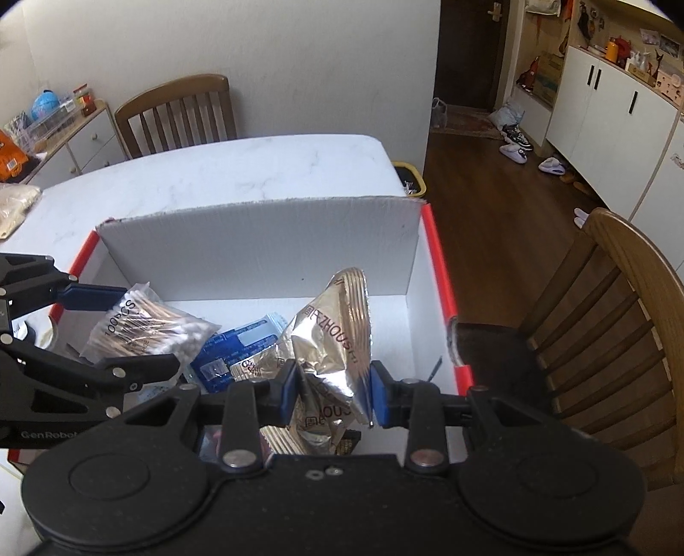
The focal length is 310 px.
How much greater is the camera distance to the spot at 526,238 than to the spot at 510,364? No need to be exact. Don't use digits.
Thirty-three inches.
Is the spot at 412,174 located more distant from the camera compared to the spot at 257,23? Write 1 for yes and 0 for no.
1
What's the depth to the spot at 132,119? No need to be exact. Don't use digits.
Thirty-six inches.
What is the distance between the camera and the spot at 492,71? No need to be exact. Don't use digits.
Eighty-two inches.
What's the depth to the spot at 374,99? No need to be exact. Don't use digits.
Forty-one inches.
